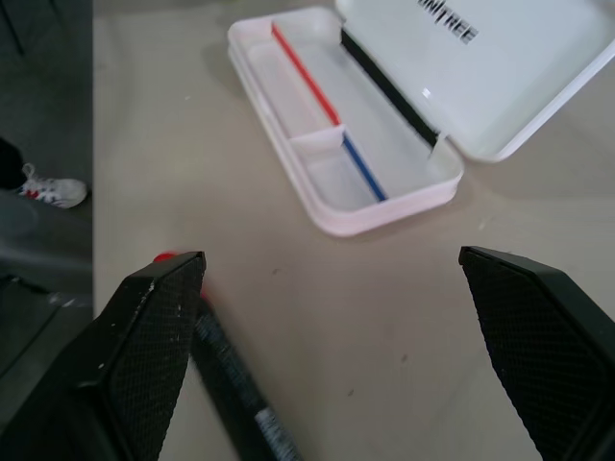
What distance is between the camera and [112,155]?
0.795ft

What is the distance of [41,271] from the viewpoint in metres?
0.381

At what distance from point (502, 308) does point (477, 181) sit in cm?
15.1

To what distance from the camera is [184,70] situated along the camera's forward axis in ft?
0.963

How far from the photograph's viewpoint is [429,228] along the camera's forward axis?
0.654 ft

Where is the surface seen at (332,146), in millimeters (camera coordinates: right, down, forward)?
(18, -51, 231)

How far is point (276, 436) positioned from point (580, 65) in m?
0.208

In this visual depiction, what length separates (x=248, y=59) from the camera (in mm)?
284

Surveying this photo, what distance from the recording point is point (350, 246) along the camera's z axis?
195 mm

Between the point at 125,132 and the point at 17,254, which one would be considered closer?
the point at 125,132

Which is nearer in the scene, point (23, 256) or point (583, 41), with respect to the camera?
point (583, 41)

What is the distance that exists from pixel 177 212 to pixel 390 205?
11.7 centimetres

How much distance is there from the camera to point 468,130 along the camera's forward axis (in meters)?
0.210

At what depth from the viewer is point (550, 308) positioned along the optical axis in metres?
0.067

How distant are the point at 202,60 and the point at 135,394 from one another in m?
0.295

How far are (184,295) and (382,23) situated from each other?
24.3 centimetres

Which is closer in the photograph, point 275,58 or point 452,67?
point 452,67

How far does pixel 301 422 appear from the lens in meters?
0.149

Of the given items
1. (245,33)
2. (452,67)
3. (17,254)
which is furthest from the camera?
(17,254)

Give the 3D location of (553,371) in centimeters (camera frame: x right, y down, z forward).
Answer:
(4.4, 2.5, 6.6)

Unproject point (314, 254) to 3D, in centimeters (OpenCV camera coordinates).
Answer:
(0.6, 1.3, 19.4)

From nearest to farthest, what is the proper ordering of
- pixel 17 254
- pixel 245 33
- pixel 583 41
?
1. pixel 583 41
2. pixel 245 33
3. pixel 17 254

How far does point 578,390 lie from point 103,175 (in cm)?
24.7
